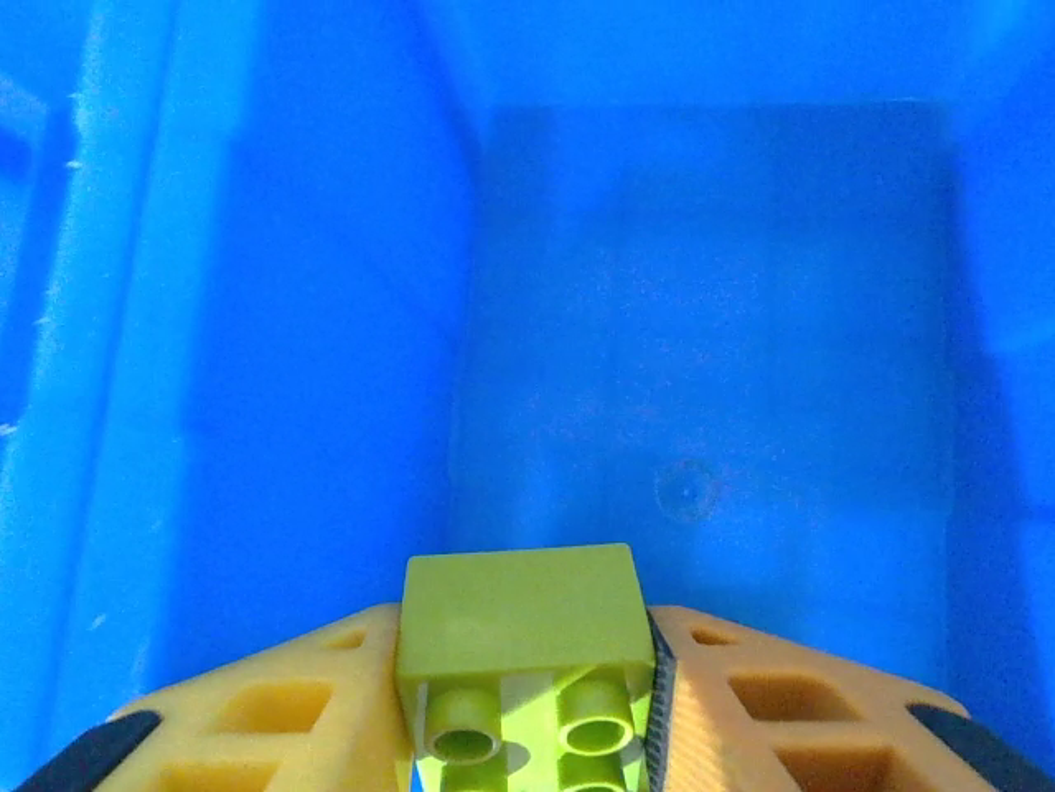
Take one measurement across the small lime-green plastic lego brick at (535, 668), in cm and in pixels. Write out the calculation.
Actual size ≈ 3.1 cm
Edge pixels: (398, 668), (653, 668)
Size in pixels = 653 - 398 = 255 px
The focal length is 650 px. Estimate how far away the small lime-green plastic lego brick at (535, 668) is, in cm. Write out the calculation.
Distance from the camera = focal length · actual size / size in pixels = 650 · 3.1 / 255 = 7.9 cm
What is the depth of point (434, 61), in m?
0.159
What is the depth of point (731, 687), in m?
0.068
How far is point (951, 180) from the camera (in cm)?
17.1
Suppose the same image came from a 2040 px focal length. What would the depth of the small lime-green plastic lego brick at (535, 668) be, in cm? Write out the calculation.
Distance from the camera = focal length · actual size / size in pixels = 2040 · 3.1 / 255 = 24.8 cm
